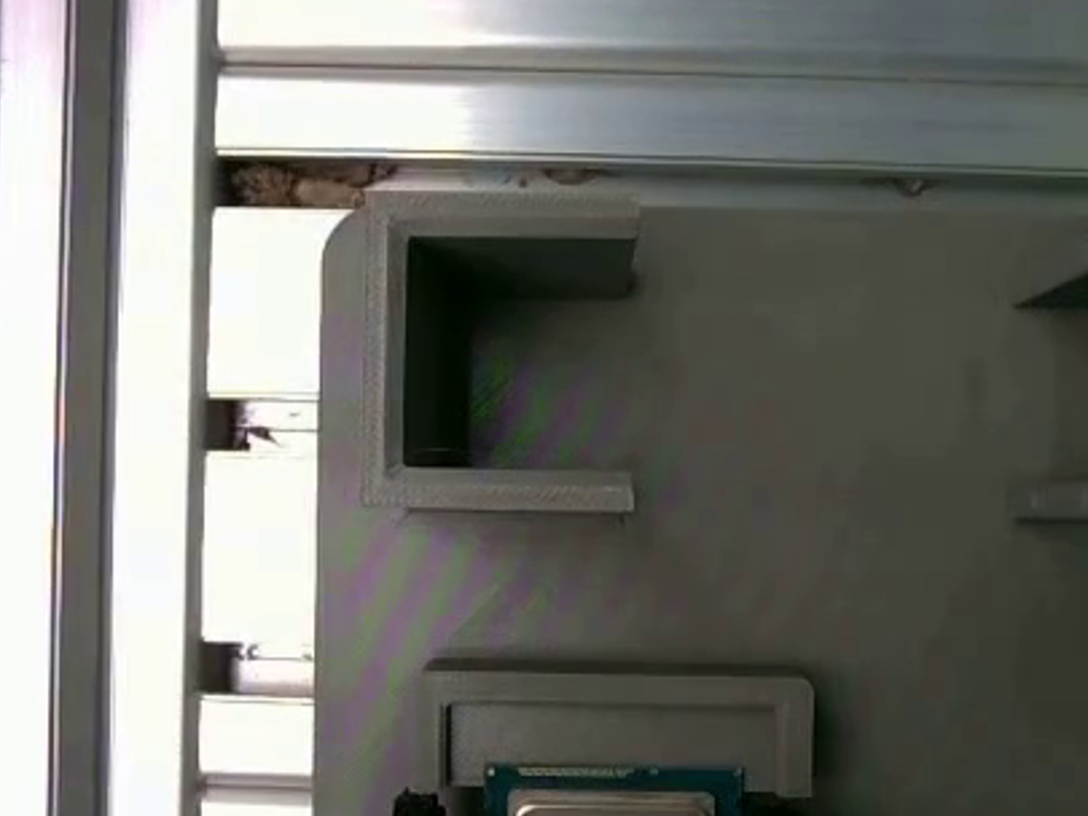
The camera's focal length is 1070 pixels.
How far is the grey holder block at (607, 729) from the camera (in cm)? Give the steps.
Physical span: about 5.6 cm
Edges: (429, 724), (813, 735)
Apparent span = sqrt((813 - 429)^2 + (735 - 724)^2) = 384 px
Depth = focal length * physical span / apparent span = 1070 * 5.6 / 384 = 15.6 cm
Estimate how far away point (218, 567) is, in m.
0.175
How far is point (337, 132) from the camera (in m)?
0.174
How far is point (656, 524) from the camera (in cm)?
16.6
